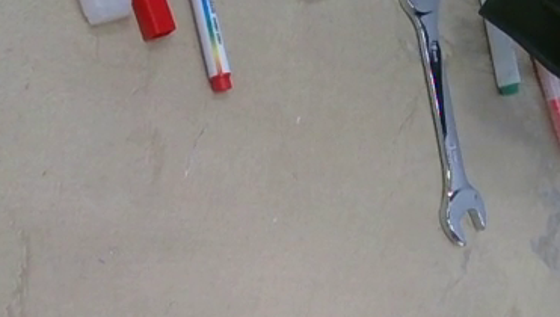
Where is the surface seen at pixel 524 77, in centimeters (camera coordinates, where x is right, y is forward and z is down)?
(16.2, 48.5, -5.3)

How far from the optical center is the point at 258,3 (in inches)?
14.03

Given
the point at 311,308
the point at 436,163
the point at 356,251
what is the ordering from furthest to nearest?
the point at 436,163, the point at 356,251, the point at 311,308

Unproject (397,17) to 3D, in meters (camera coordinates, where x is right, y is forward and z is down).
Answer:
(0.067, 0.417, -0.083)

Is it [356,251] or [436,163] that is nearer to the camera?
[356,251]

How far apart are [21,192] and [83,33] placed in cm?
7.9

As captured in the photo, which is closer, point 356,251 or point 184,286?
point 184,286

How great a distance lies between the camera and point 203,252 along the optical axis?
31.6 cm

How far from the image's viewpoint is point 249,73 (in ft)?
1.14

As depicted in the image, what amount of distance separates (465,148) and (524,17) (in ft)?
0.28

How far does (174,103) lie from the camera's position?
0.32m

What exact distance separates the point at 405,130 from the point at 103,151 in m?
0.19

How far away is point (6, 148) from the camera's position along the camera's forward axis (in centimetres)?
26.4

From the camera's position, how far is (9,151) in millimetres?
265

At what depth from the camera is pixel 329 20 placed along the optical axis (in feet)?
1.26

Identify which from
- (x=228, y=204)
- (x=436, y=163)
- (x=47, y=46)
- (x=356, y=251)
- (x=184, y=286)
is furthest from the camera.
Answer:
(x=436, y=163)

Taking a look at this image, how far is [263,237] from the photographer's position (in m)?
0.34

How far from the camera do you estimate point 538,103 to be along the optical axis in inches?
19.36

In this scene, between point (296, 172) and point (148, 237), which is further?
point (296, 172)

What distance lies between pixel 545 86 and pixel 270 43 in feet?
0.76

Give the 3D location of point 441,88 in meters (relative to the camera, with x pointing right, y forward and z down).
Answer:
(0.096, 0.428, -0.041)

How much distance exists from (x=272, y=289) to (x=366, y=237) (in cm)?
7.1

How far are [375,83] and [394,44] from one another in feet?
0.10
